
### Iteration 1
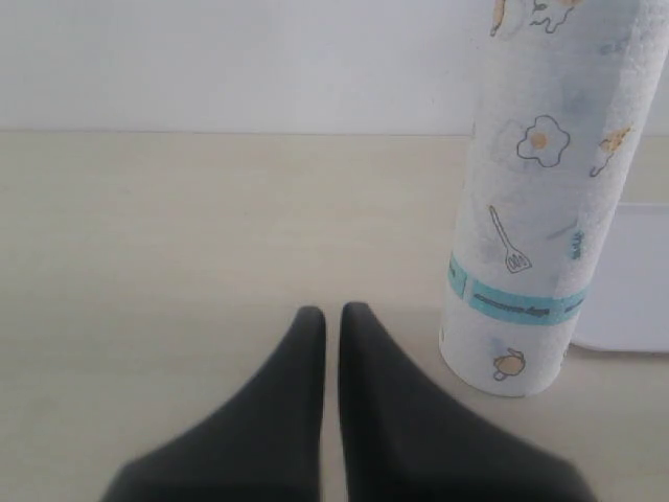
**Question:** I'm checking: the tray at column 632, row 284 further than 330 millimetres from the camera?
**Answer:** Yes.

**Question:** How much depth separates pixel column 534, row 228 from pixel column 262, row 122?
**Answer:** 408 millimetres.

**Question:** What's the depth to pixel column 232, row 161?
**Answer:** 608 millimetres.

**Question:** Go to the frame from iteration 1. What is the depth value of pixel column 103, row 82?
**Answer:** 645 millimetres.


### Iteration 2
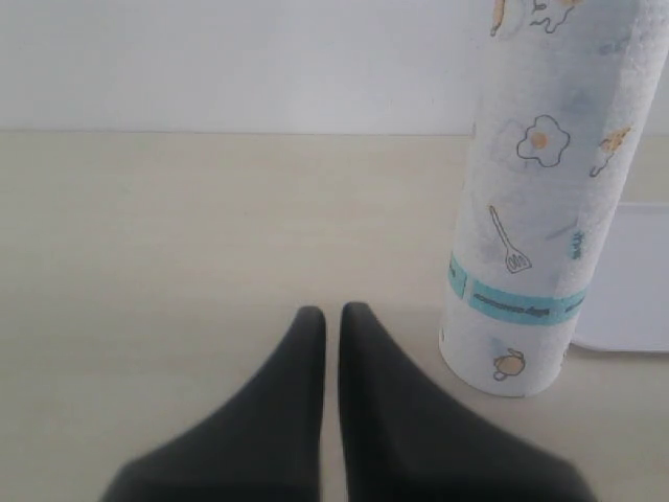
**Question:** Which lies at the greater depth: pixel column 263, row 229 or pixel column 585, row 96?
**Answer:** Pixel column 263, row 229.

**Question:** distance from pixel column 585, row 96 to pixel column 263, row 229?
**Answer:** 316 millimetres.


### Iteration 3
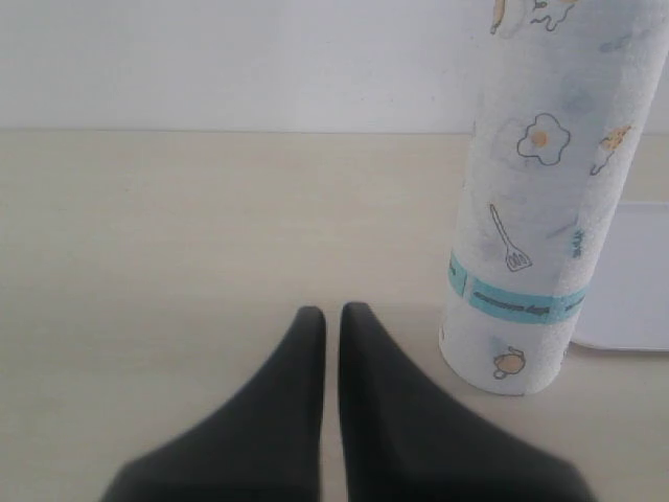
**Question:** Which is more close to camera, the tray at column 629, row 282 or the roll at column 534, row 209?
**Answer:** The roll.


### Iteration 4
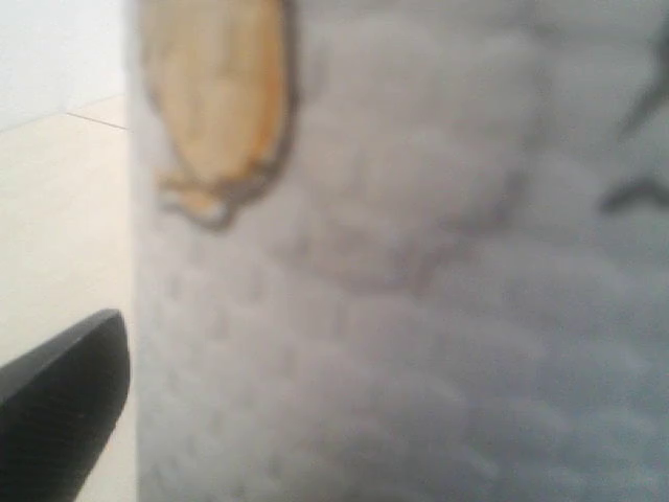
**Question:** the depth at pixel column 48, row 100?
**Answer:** 638 millimetres.

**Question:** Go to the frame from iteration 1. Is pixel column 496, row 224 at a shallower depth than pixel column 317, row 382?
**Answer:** No.

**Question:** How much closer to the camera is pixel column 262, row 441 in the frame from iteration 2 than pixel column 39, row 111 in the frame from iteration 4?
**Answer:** 566 millimetres.

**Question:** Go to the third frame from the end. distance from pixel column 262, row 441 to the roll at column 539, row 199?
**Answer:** 228 millimetres.

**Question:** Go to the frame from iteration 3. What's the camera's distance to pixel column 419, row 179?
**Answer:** 574 millimetres.

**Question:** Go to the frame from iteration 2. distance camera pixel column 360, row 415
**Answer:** 80 millimetres.

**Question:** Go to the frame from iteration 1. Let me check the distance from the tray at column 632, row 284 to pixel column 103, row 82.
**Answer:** 617 millimetres.

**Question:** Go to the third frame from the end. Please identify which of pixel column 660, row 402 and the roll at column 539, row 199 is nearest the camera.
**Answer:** The roll at column 539, row 199.

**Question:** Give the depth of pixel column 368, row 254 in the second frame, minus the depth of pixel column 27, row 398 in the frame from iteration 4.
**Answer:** 370 millimetres.

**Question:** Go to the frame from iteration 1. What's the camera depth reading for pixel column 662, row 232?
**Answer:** 485 millimetres.

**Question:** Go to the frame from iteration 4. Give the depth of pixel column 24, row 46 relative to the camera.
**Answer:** 578 millimetres.

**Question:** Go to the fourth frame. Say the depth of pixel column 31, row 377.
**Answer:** 85 millimetres.

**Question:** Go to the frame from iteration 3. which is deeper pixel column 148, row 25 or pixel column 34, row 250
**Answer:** Pixel column 148, row 25.

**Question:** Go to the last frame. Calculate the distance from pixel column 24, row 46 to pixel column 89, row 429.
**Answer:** 608 millimetres.

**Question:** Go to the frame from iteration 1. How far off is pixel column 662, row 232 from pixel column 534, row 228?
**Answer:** 299 millimetres.

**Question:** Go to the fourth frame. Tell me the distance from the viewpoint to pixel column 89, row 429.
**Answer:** 104 millimetres.

